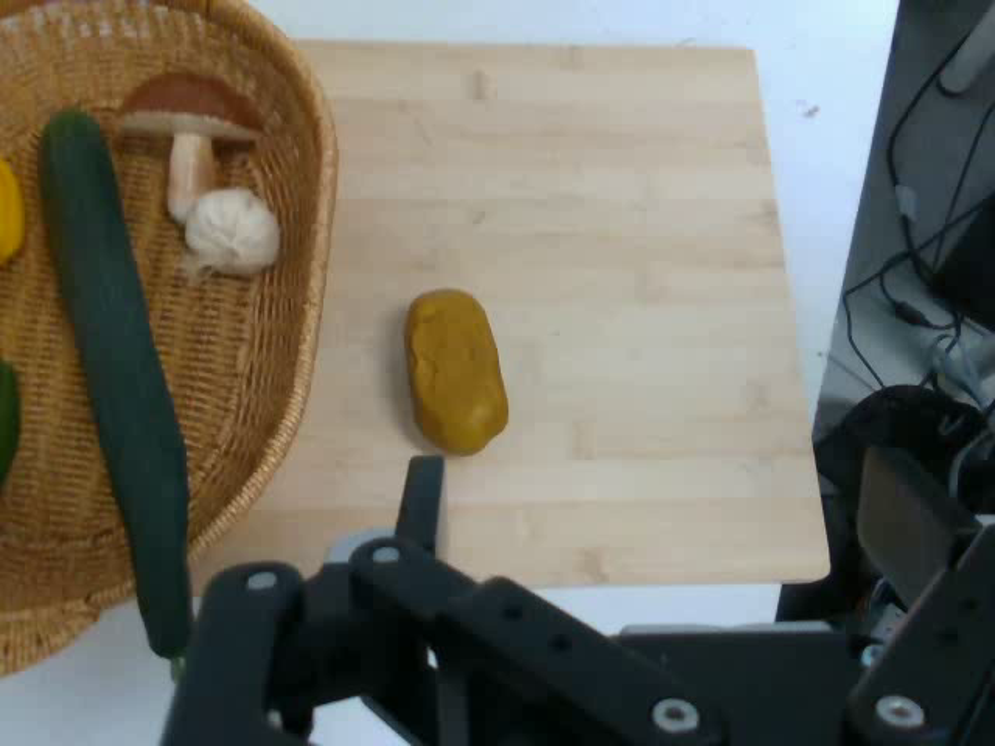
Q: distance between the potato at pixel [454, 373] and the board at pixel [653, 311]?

14.4 cm

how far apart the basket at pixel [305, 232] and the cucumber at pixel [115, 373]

13.2 cm

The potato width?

4.9 cm

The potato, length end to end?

9.3 cm

